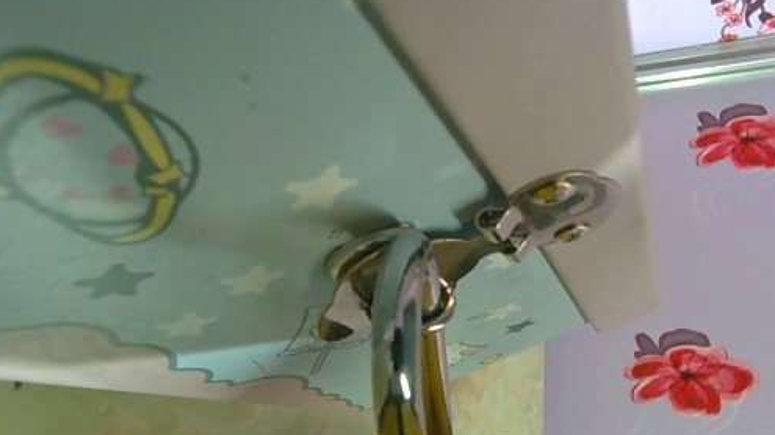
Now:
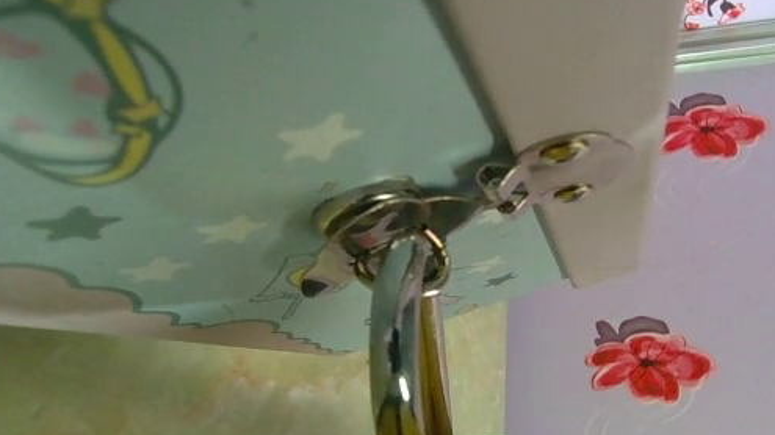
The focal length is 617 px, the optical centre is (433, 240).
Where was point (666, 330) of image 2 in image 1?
[707, 343]
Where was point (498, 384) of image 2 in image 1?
[536, 395]
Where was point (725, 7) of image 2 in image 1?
[764, 17]
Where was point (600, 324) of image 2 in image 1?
[639, 337]
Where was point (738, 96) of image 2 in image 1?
out of view
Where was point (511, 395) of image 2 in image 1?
[550, 406]
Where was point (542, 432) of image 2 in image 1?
out of view
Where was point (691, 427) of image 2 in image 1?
out of view
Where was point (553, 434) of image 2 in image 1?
out of view
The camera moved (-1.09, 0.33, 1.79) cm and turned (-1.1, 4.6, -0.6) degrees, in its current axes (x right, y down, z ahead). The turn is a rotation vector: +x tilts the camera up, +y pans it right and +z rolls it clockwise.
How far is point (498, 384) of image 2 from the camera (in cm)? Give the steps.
Same point in image 1: (536, 395)
Lens distortion: small
With the camera's turn undone = (536, 395) rotated by (1.1, -4.6, 0.6) degrees = (484, 382)
Shift in x = 484 - 498 = -14 px
Pixels from centre = 484 - 433 = 51 px
Depth = (focal length * move right - pixels from centre * move ahead) / shift = (617 * (-1.09) - 51 * 1.79) / (-14) = (-672.53 - 91.29) / (-14) = -763.82 / (-14) = 54.6 cm
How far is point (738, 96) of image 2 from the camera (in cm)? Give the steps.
Same point in image 1: out of view, so can't triangulate
Depth ~ 69.8 cm
